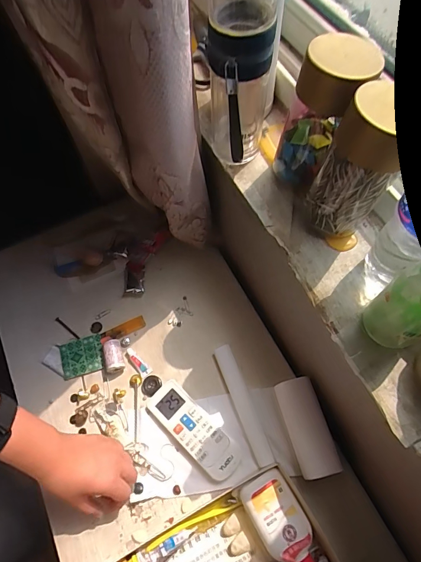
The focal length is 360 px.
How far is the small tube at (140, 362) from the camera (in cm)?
56.7
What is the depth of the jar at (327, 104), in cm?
39.9
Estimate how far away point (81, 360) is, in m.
0.572
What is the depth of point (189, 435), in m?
0.510
